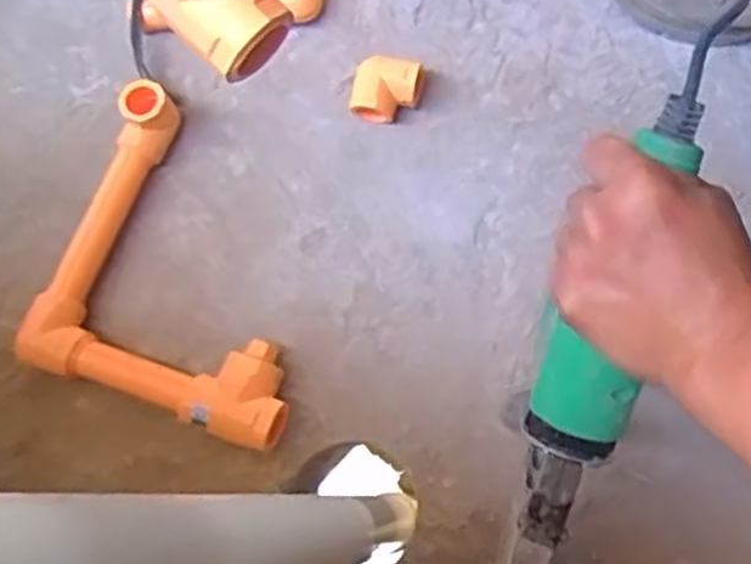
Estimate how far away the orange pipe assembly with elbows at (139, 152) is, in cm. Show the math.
Edge pixels: (162, 85), (41, 369)
Real size ≈ 22.6 cm
Apparent size = √((162 - 41)² + (369 - 85)²) = 309 px
Focal length ≈ 830 px
Distance from the camera = focal length · real size / apparent size = 830 · 22.6 / 309 = 60.7 cm
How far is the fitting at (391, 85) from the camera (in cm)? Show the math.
Edge pixels: (350, 89), (421, 89)
Real size ≈ 5.6 cm
Apparent size = 421 - 350 = 71 px
Distance from the camera = focal length · real size / apparent size = 830 · 5.6 / 71 = 65.5 cm
